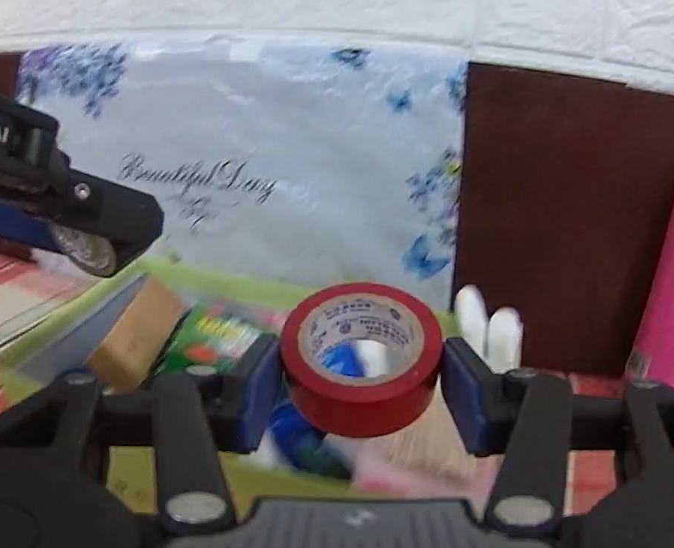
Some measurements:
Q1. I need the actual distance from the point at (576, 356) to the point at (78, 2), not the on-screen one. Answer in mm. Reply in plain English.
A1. Between the point at (576, 356) and the point at (78, 2), the distance is 602 mm.

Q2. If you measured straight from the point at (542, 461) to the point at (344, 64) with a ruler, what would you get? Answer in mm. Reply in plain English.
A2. The real-world distance between the point at (542, 461) and the point at (344, 64) is approximately 400 mm.

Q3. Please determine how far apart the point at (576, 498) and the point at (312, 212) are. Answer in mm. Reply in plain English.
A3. The vector from the point at (576, 498) to the point at (312, 212) has a length of 305 mm.

